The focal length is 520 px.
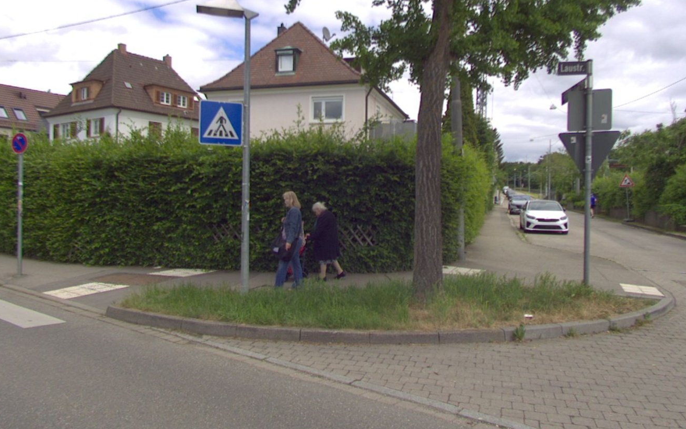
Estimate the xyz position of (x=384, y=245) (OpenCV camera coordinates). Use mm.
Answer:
(811, 595, 10345)

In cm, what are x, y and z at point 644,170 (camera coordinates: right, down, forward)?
(1950, -278, 3415)

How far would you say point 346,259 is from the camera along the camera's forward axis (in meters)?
10.1

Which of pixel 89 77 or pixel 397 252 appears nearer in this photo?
pixel 397 252

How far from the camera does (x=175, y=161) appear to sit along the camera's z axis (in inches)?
426

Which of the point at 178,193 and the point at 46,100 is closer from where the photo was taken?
the point at 178,193

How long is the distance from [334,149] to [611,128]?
190 inches

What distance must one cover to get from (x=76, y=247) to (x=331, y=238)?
20.7 ft

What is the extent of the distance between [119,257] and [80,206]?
5.33 ft

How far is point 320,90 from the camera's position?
27370mm

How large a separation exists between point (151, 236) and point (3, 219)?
5819 millimetres

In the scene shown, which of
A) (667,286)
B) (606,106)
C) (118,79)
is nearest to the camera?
(606,106)

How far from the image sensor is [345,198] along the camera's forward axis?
10.1 meters

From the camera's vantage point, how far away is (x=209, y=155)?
9.96m

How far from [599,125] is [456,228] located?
16.3ft

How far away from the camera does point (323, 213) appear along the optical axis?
9.46 metres

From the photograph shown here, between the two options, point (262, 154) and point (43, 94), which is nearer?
point (262, 154)

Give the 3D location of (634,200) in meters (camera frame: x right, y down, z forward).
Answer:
(17.49, -0.82, 31.80)

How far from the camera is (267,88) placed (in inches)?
1093

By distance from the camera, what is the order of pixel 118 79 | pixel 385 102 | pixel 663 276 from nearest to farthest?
pixel 663 276 → pixel 385 102 → pixel 118 79

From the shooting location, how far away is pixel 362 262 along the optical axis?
10266 mm

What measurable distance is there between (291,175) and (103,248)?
15.4ft

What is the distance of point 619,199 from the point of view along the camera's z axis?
113ft
